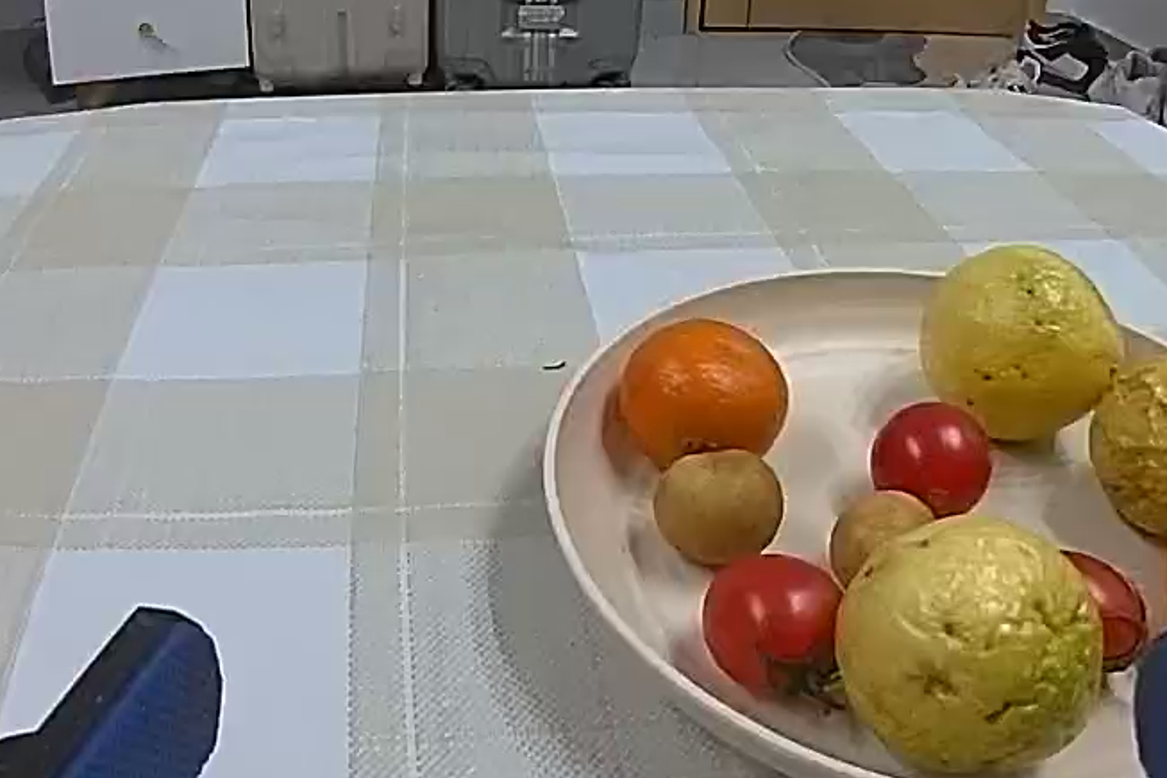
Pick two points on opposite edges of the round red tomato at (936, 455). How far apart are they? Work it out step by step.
Real span ≈ 3.4 cm
Opposite edges: (881, 429), (989, 480)
Apparent span = sqrt((989 - 881)^2 + (480 - 429)^2) = 119 px
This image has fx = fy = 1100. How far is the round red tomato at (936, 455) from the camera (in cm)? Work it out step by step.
Distance = focal length * real span / apparent span = 1100 * 3.4 / 119 = 31.4 cm
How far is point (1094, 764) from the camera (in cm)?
22.7
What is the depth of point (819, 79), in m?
2.48
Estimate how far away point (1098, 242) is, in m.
0.50
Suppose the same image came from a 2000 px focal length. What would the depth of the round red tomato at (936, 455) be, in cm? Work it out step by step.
Distance = focal length * real span / apparent span = 2000 * 3.4 / 119 = 57.1 cm
